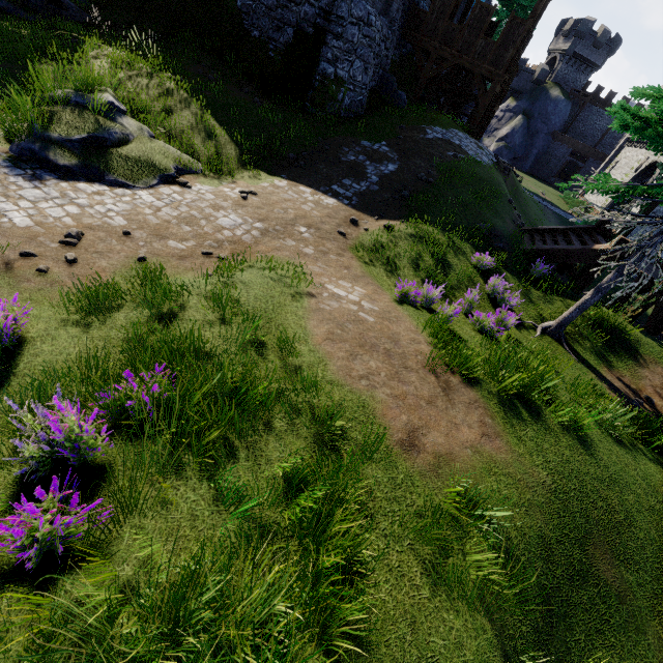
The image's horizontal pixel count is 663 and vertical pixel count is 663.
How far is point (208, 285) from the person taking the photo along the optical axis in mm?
6004

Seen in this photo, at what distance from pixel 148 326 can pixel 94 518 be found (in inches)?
99.8

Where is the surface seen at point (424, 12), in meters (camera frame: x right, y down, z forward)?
(5.00, -17.19, 17.89)

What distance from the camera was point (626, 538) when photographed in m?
4.82

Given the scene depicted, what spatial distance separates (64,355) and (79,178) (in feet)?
20.0

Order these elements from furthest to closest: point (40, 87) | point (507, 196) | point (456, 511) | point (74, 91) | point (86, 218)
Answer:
point (507, 196), point (74, 91), point (40, 87), point (86, 218), point (456, 511)

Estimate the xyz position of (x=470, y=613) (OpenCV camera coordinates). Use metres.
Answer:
(1.33, 2.70, 3.17)

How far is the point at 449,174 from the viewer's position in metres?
13.1

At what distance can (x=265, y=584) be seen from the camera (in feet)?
7.78

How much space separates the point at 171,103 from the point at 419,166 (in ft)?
31.6

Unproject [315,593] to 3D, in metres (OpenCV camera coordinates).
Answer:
(-0.13, 2.09, 2.65)

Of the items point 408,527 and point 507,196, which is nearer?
point 408,527

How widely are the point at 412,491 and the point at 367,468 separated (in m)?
0.60

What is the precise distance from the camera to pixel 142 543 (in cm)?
266

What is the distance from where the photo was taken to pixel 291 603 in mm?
2582

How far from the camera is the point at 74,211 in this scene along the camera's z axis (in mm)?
7051

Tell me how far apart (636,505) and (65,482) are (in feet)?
24.8

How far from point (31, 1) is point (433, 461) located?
27.6 m

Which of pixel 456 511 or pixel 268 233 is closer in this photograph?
pixel 456 511

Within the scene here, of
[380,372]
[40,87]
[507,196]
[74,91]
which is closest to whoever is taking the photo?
[380,372]

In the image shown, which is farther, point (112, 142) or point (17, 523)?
point (112, 142)

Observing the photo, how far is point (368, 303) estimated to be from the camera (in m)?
7.14

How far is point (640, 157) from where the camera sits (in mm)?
32719
